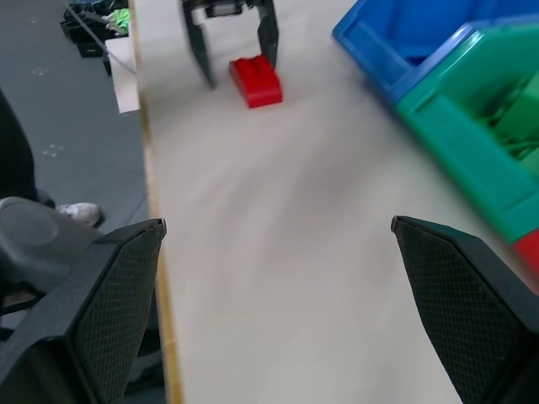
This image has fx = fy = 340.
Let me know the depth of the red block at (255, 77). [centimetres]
28.8 cm

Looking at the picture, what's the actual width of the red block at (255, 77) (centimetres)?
3.5 cm

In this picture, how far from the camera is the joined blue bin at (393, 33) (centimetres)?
31.2 cm

